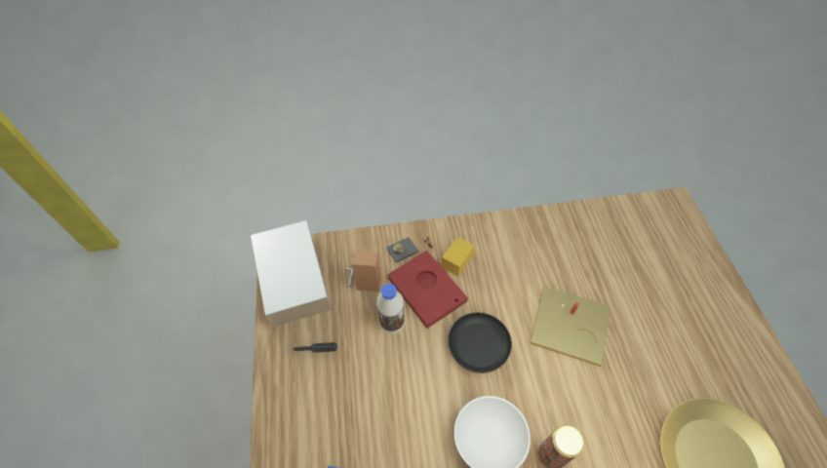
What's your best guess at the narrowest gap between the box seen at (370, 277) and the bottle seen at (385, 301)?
6 centimetres.
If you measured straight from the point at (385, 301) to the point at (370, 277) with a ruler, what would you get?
12 centimetres.
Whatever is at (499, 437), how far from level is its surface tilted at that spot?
1 degree.
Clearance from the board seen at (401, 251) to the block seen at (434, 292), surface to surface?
2 centimetres.
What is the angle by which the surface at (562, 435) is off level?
1 degree.
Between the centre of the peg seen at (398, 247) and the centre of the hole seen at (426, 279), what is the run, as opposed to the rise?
11 centimetres.
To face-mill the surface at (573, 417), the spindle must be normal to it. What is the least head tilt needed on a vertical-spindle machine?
0 degrees.
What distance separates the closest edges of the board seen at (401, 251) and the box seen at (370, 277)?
5 centimetres.
